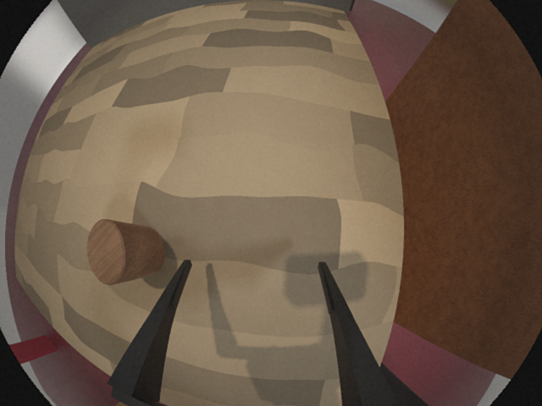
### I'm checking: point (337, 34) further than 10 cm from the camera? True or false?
true

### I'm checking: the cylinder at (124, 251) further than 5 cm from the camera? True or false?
true

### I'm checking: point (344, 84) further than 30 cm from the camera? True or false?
false

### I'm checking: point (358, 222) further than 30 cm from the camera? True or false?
false

